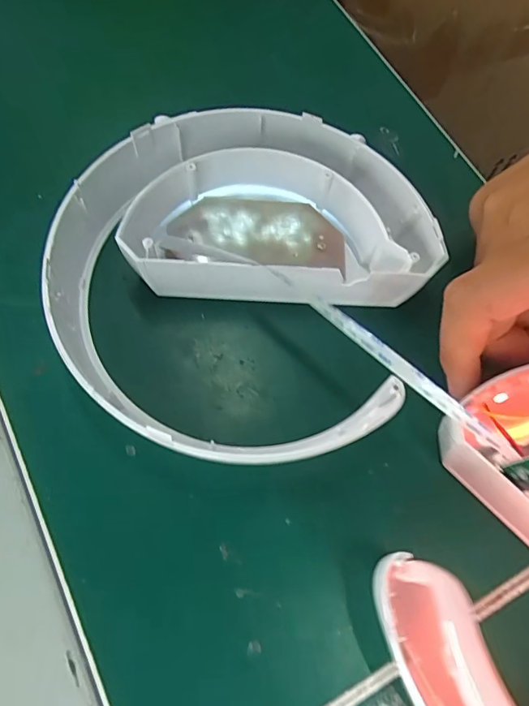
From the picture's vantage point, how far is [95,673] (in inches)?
6.33

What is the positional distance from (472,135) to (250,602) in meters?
0.67

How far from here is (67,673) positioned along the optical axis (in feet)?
0.53

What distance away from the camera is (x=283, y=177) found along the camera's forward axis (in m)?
0.22

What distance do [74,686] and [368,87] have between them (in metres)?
0.46

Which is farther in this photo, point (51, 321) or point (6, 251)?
point (6, 251)

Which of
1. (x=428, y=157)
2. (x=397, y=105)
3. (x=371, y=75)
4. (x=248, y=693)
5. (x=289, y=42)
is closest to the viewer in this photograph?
(x=248, y=693)

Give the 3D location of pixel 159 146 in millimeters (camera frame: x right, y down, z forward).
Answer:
(-47, -92, 218)

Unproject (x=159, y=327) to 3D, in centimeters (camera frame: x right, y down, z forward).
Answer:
(-4.7, -1.1, 21.6)

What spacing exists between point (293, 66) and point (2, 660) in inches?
15.58

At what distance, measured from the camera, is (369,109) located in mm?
455

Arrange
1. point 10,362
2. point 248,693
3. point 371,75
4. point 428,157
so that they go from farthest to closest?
point 428,157 > point 371,75 > point 10,362 > point 248,693

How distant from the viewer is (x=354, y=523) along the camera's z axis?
18.6cm

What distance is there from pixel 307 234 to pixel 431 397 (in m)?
0.10

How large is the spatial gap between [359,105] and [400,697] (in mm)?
447

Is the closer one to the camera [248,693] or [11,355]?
[248,693]

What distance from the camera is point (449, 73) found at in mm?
509

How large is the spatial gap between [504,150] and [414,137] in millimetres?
310

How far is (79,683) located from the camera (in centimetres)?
15.9

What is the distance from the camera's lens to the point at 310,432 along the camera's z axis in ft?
0.64

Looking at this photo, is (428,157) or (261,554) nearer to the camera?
(261,554)

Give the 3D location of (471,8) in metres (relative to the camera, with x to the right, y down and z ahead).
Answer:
(0.192, -0.319, 0.452)

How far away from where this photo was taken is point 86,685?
15.9cm
